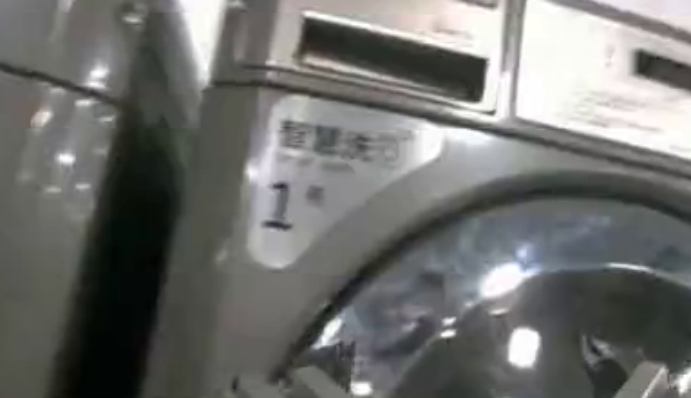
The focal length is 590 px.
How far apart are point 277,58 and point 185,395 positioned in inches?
8.69

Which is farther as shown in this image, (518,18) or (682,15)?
(682,15)

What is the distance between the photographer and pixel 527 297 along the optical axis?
40.8cm

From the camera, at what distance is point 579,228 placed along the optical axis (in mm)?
417

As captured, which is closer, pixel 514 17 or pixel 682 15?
pixel 514 17

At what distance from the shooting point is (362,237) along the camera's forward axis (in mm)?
391

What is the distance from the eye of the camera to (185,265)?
39.5cm

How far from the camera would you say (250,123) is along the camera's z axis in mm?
403

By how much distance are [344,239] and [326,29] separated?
145 mm

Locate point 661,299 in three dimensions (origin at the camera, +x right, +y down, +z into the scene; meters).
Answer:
(0.239, 0.076, 0.415)

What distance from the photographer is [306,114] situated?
403mm

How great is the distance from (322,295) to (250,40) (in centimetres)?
17.7

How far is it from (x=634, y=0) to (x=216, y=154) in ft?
3.667

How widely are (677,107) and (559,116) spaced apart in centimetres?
10.5

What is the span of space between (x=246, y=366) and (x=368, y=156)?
15.3cm

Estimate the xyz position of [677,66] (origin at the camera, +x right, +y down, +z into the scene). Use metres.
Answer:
(0.262, -0.106, 0.433)

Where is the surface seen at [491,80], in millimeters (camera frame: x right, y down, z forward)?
(104, -85, 412)

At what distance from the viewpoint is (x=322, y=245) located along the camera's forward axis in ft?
1.273

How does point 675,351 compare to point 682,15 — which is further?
point 682,15

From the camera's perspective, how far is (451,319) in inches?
15.68

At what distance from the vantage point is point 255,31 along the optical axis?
41.3cm
